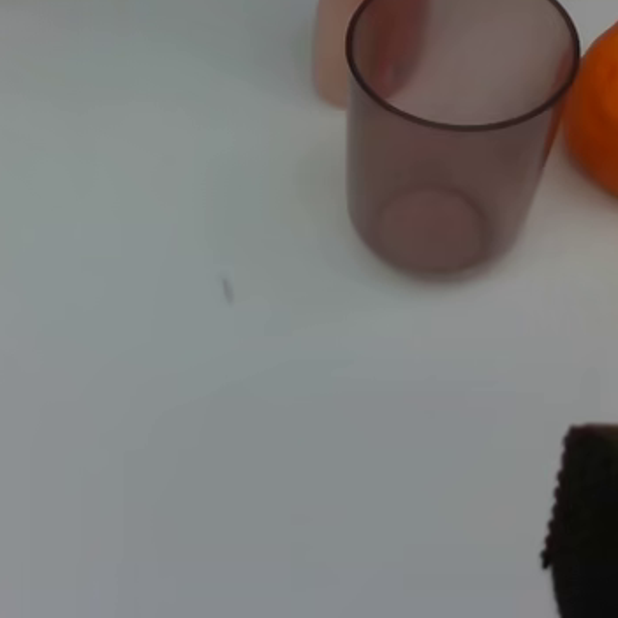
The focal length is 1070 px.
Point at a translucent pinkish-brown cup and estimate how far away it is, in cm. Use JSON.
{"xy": [465, 53], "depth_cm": 37.7}
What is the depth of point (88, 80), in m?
0.467
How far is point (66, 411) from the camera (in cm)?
37.9
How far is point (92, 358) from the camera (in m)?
0.390
